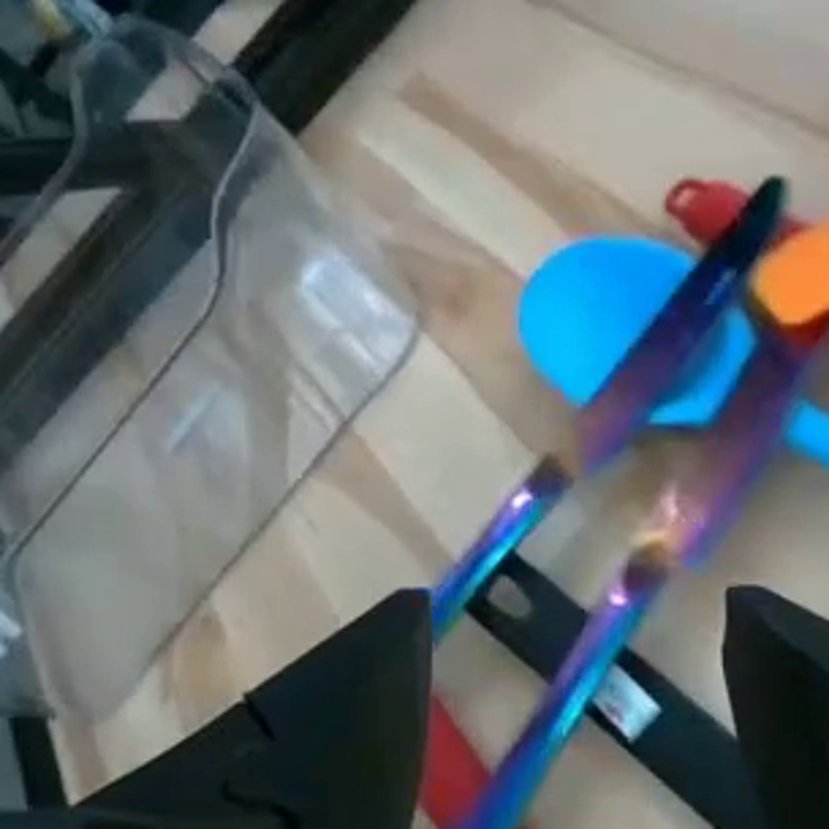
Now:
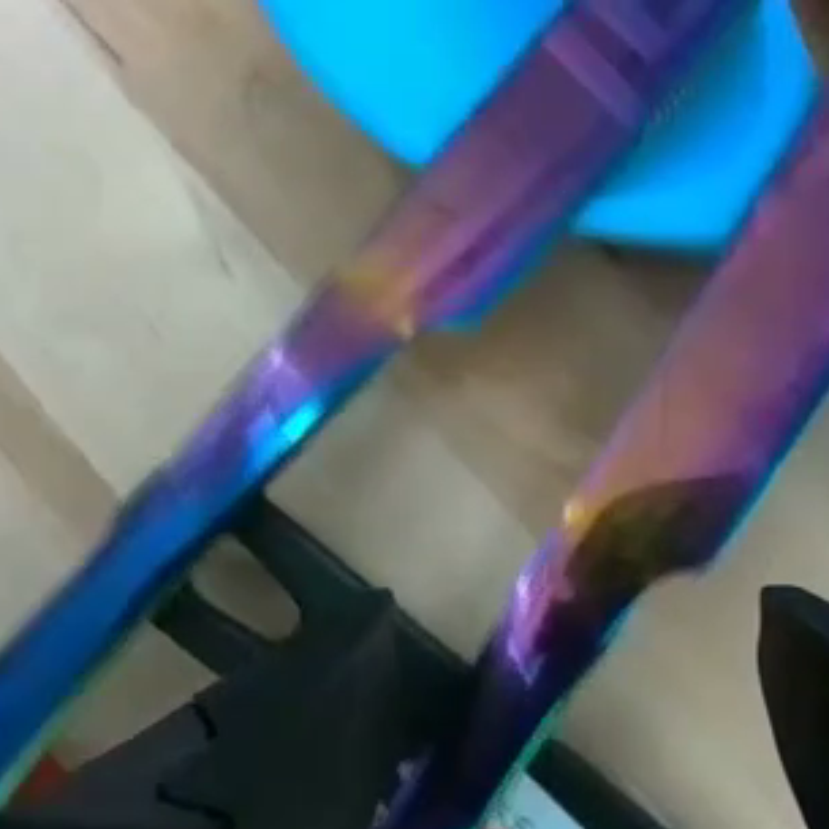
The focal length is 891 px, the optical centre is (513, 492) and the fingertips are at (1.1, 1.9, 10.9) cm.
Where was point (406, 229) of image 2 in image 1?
[577, 430]
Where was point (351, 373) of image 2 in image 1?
[552, 496]
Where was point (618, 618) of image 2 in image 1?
[654, 596]
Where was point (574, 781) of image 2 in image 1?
[647, 676]
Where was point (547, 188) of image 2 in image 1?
[636, 405]
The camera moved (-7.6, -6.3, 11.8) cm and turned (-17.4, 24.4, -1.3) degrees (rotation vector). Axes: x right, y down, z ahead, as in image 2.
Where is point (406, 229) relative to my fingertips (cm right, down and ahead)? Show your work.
Match in image 1: (577, 430)
Lens distortion: small
With the camera's turn undone = (577, 430) rotated by (17.4, -24.4, 1.3) degrees = (175, 122)
Parallax in x = 175 − 406 = -231 px
Pixels from centre = 175 − 513 = -338 px
Depth = (focal length × move right − pixels from centre × move ahead) / parallax = (891 × (-7.6) − (-338) × 11.8) / (-231) = (-6771.6 − (-3988.4)) / (-231) = -2783.2 / (-231) = 12.0 cm
Right of the camera = (x − centre x) × depth / focal length = (406 − 513) × 12.0 / 891 = -1.4 cm
Down from the camera = (y − centre y) × depth / focal length = (229 − 492) × 12.0 / 891 = -3.5 cm
Offset = (right, down, depth) − fingertips = (-1.4, -3.5, 12.0) − (1.1, 1.9, 10.9) = (-2.5, -5.4, 1.1) cm
Between the fingers? no
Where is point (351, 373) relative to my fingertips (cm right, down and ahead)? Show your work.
Match in image 1: (552, 496)
Lens distortion: small
With the camera's turn undone = (552, 496) rotated by (17.4, -24.4, 1.3) degrees = (147, 198)
Parallax in x = 147 − 351 = -204 px
Pixels from centre = 147 − 513 = -366 px
Depth = (focal length × move right − pixels from centre × move ahead) / parallax = (891 × (-7.6) − (-366) × 11.8) / (-204) = (-6771.6 − (-4318.8)) / (-204) = -2452.8 / (-204) = 12.0 cm
Right of the camera = (x − centre x) × depth / focal length = (351 − 513) × 12.0 / 891 = -2.2 cm
Down from the camera = (y − centre y) × depth / focal length = (373 − 492) × 12.0 / 891 = -1.6 cm
Offset = (right, down, depth) − fingertips = (-2.2, -1.6, 12.0) − (1.1, 1.9, 10.9) = (-3.3, -3.5, 1.1) cm
Between the fingers? no
